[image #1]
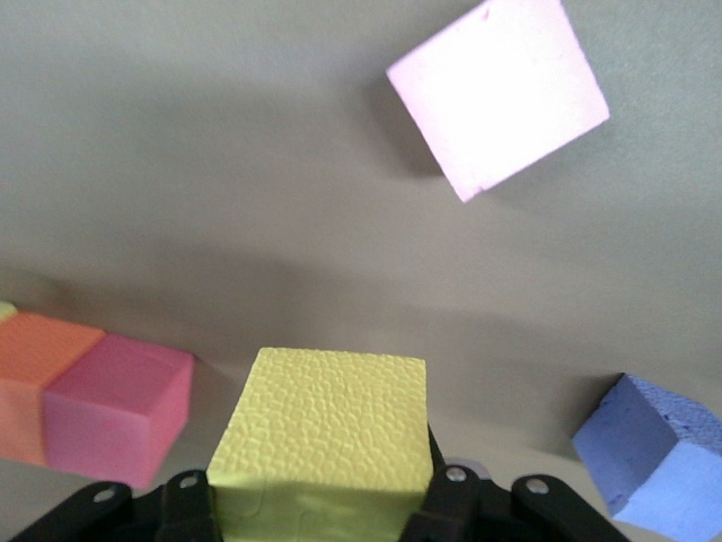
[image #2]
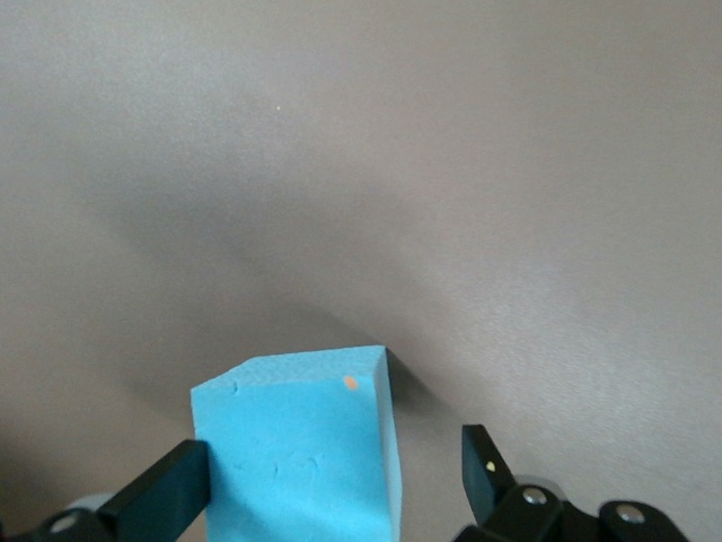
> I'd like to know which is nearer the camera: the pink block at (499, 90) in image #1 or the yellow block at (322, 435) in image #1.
the yellow block
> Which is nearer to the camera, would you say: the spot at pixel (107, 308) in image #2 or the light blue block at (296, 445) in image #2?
the light blue block at (296, 445) in image #2
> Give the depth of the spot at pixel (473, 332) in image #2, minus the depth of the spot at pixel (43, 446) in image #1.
-6.1 centimetres
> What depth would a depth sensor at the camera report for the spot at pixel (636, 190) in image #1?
22.7 centimetres
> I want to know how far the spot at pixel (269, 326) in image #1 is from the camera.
27.5 centimetres
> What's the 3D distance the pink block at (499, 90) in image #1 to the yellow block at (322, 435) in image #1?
13.4 centimetres
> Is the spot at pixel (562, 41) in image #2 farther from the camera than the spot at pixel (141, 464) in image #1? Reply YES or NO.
NO
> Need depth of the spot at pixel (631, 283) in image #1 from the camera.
24.6 centimetres
